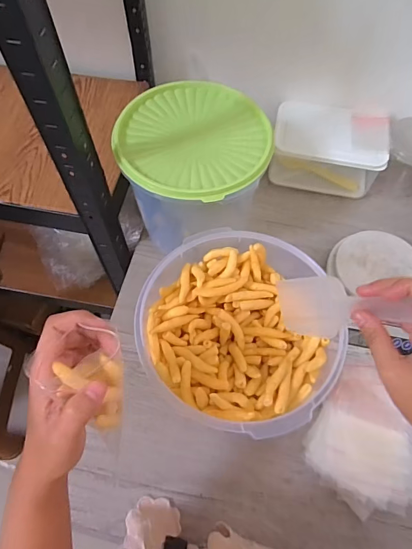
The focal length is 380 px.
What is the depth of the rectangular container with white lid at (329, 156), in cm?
67.1
